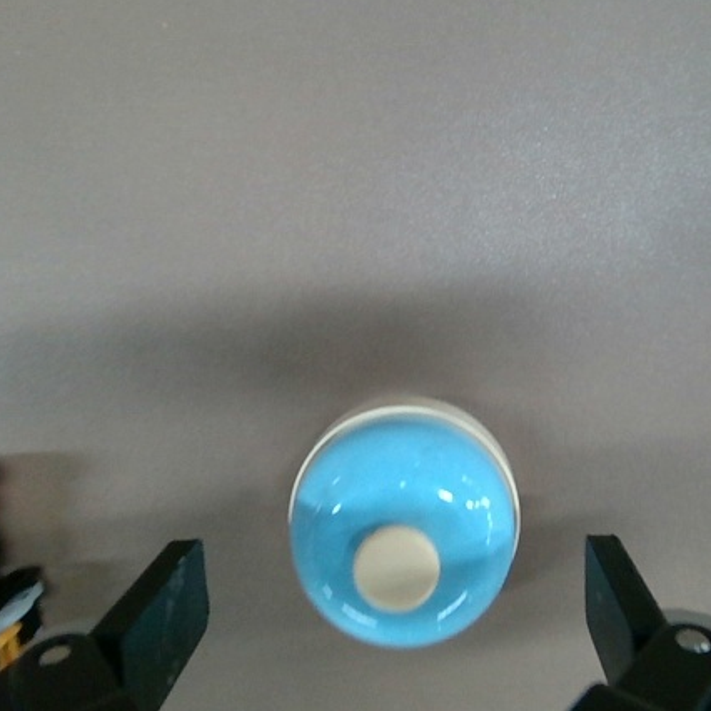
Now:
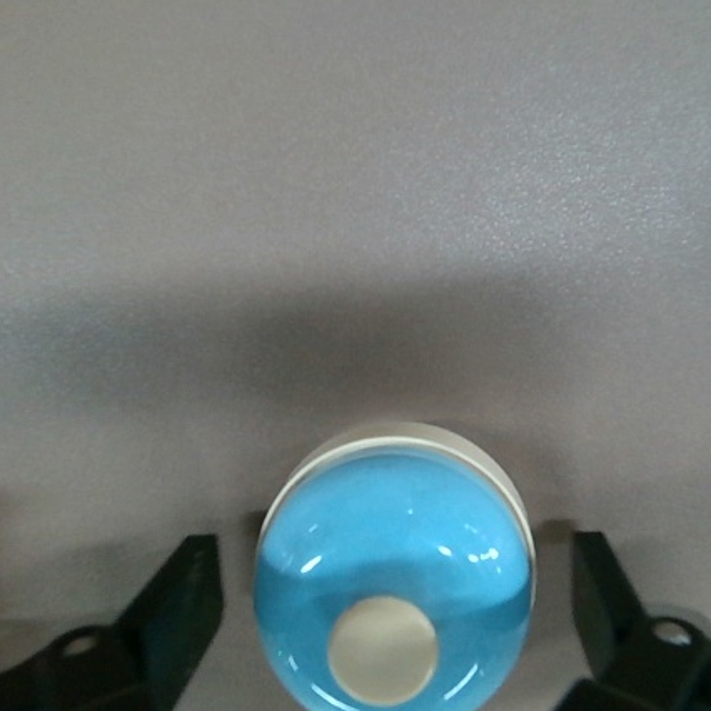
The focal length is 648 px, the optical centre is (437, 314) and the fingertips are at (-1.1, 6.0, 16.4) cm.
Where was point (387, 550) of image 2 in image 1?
[399, 493]
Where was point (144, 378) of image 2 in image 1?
[195, 360]
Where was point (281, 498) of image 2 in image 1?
[311, 457]
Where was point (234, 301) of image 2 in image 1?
[271, 297]
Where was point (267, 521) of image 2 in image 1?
[300, 475]
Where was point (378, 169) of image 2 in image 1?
[389, 188]
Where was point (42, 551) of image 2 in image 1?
[111, 504]
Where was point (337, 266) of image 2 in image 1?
[356, 268]
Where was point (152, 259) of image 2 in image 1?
[203, 262]
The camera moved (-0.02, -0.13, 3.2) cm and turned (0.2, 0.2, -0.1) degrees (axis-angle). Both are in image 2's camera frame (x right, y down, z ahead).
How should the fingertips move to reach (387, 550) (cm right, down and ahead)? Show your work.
In image 1: (399, 493)
Lens distortion: small
With the camera's turn undone = (399, 493) rotated by (-0.2, -0.2, 0.1) degrees = (396, 495)
Disparity in y = 495 - 550 = -55 px
Pixels from centre = 495 - 314 = 181 px
Depth = (focal length * move down - pixels from centre * move ahead) / disparity = (648 * (-0.13) - 181 * 3.2) / (-55) = (-84.24 - 579.2) / (-55) = -663.44 / (-55) = 12.1 cm
Right of the camera = (x - centre x) * depth / focal length = (387 - 437) * 12.1 / 648 = -0.9 cm
Down from the camera = (y - centre y) * depth / focal length = (550 - 314) * 12.1 / 648 = 4.4 cm
From the fingertips = (right, down, depth) - fingertips = (-0.9, 4.4, 12.1) - (-1.1, 6.0, 16.4) = (0.2, -1.6, -4.3) cm
Would closing now pinch that exact spot? no
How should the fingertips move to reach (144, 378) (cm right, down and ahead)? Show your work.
In image 1: (195, 360)
Lens distortion: small
With the camera's turn undone = (195, 360) rotated by (-0.2, -0.2, 0.1) degrees = (192, 362)
Disparity in x = 192 - 144 = 48 px
Pixels from centre = 192 - 437 = -245 px
Depth = (focal length * move right - pixels from centre * move ahead) / disparity = (648 * (-0.02) - (-245) * 3.2) / 48 = (-12.96 - (-784)) / 48 = 771.04 / 48 = 16.1 cm
Right of the camera = (x - centre x) * depth / focal length = (144 - 437) * 16.1 / 648 = -7.3 cm
Down from the camera = (y - centre y) * depth / focal length = (378 - 314) * 16.1 / 648 = 1.6 cm
From the fingertips = (right, down, depth) - fingertips = (-7.3, 1.6, 16.1) - (-1.1, 6.0, 16.4) = (-6.2, -4.4, -0.3) cm
Would closing now pinch that exact spot? no
